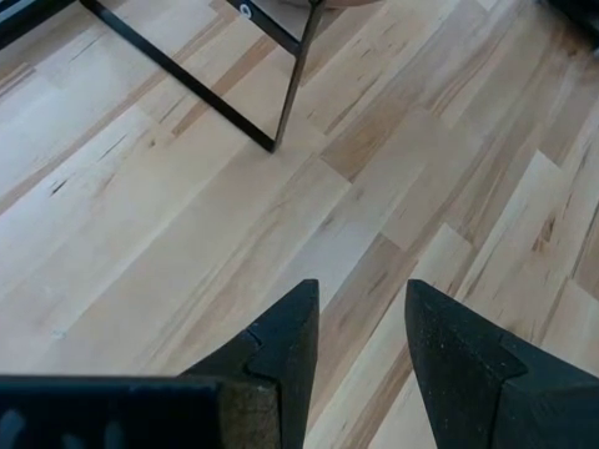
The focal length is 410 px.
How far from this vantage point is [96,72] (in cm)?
33.8

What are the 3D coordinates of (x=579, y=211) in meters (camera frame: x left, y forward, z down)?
(-0.297, 0.405, -0.014)

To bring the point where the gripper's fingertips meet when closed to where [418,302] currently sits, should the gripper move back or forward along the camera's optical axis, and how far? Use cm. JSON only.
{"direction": "back", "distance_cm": 1.8}

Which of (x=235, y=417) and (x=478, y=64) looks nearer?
(x=235, y=417)

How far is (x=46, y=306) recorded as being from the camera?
28.6 centimetres

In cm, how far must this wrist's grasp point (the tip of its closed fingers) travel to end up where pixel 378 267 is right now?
23.9

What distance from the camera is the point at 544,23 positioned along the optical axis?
47.2 centimetres

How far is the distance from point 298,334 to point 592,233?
0.449m

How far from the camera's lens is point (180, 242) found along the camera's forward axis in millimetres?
315

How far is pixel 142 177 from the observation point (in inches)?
12.69

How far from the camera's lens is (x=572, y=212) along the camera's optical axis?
15.83 inches

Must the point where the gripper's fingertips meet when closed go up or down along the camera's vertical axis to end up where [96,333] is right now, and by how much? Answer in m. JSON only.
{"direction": "down", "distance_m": 0.055}

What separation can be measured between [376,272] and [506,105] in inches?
9.75

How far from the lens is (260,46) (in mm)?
377

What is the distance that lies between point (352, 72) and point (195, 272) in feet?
0.783

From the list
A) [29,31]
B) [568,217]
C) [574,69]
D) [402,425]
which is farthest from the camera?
[574,69]

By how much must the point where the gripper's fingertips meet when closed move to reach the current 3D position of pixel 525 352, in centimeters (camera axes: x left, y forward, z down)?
(-1.9, -4.4, 0.1)

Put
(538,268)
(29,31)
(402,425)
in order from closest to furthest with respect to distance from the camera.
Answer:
(402,425) < (29,31) < (538,268)

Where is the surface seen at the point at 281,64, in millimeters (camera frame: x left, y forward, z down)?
(16, 377, -148)

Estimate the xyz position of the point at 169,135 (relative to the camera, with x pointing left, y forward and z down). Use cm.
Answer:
(10.5, 33.6, -7.2)

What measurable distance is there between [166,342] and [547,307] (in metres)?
0.337

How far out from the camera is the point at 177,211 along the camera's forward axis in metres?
0.321

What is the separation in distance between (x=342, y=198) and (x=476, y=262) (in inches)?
5.47

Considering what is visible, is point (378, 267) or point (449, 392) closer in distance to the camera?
point (449, 392)

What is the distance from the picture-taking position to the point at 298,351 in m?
0.071

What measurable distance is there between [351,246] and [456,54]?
25.4cm

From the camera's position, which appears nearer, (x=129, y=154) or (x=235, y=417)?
(x=235, y=417)
